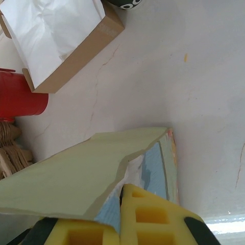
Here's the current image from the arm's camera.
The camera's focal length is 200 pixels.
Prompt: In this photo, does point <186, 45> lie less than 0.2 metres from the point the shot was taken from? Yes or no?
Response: no

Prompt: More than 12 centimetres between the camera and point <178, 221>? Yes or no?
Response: no

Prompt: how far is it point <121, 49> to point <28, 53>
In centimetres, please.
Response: 19.8 centimetres

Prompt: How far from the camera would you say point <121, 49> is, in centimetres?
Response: 34.8 centimetres

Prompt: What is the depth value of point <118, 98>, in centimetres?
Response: 35.7 centimetres

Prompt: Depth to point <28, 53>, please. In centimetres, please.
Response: 40.2 centimetres

